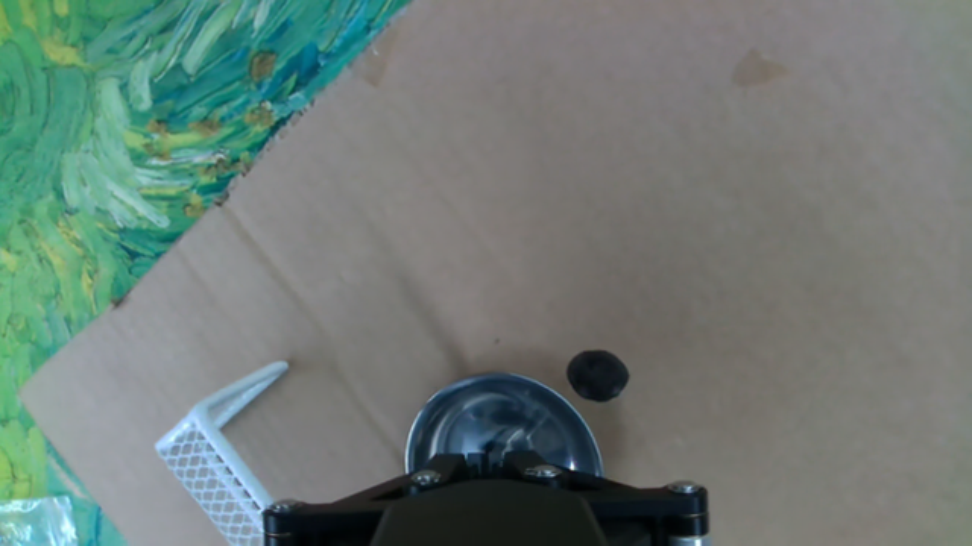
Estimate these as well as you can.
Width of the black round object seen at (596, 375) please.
0.9 inches.

